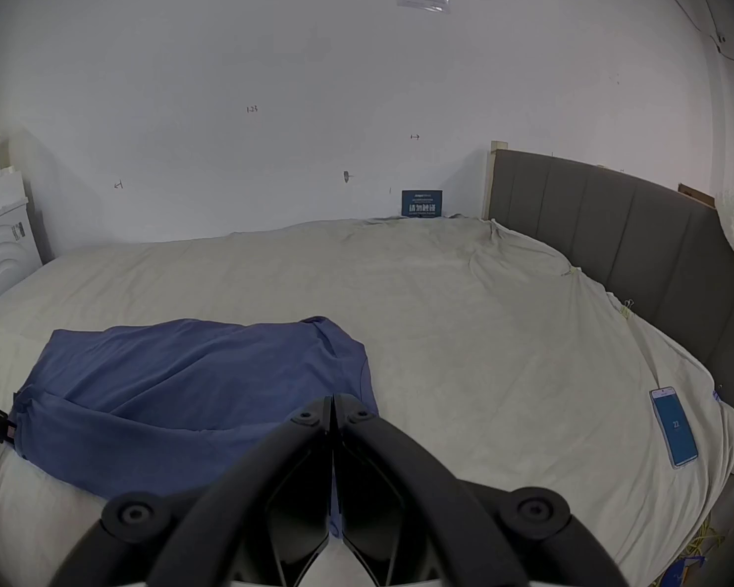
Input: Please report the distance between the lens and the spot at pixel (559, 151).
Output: Depth: 42.4 in.
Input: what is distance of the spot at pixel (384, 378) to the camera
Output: Estimated at 15.2 in.
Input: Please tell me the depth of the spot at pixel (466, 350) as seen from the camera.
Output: The camera is 16.9 in from the spot at pixel (466, 350).
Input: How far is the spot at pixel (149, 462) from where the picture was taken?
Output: About 8.8 in from the camera.
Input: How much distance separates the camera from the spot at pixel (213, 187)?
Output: It's about 36.1 in away.
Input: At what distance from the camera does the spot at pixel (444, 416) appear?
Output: Estimated at 13.1 in.
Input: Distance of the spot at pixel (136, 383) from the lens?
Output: About 12.3 in from the camera.
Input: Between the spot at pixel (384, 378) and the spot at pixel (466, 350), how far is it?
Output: They're about 5.6 in apart.
